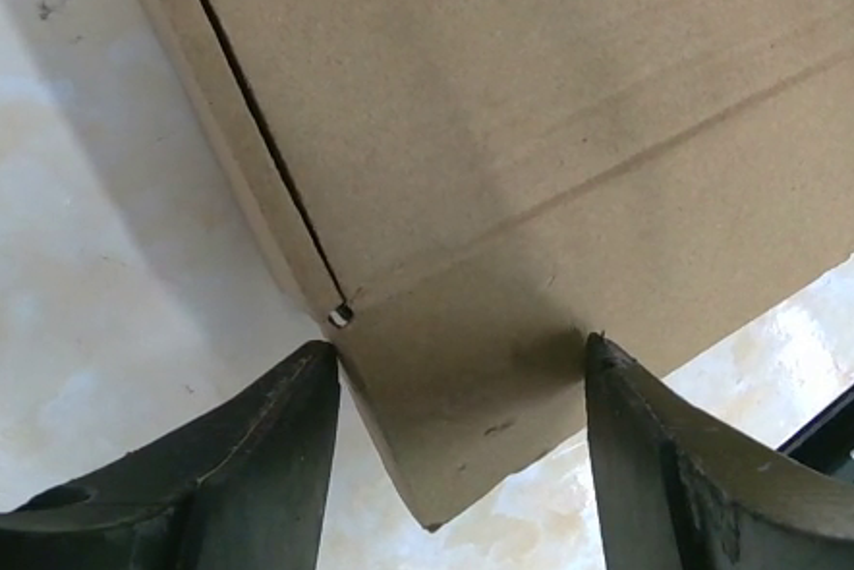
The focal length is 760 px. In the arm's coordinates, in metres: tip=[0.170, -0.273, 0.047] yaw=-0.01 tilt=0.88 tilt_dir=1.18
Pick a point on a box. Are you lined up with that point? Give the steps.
Box: pixel (545, 68)
Where the gripper would land if lowered vertically: (459, 359)
Gap right in the picture ≈ 0.008 m
Gap up in the picture ≈ 0.053 m
Picture right, in the arm's axes = (cos(yaw), sin(yaw)) = (cos(-0.01), sin(-0.01)) = (1.000, -0.010)
Picture up, in the arm's axes = (-sin(yaw), cos(yaw)) = (0.010, 1.000)
Move = gap right * picture right + gap up * picture up = 0.008 * (1.000, -0.010) + 0.053 * (0.010, 1.000) = (0.009, 0.053) m
New position = tip + move = (0.170, -0.273) + (0.009, 0.053) = (0.179, -0.220) m
Distance to move = sqrt(0.009^2 + 0.053^2) = 0.054 m
Lined up (within 0.02 m)? 0.054 >= 0.02, so no
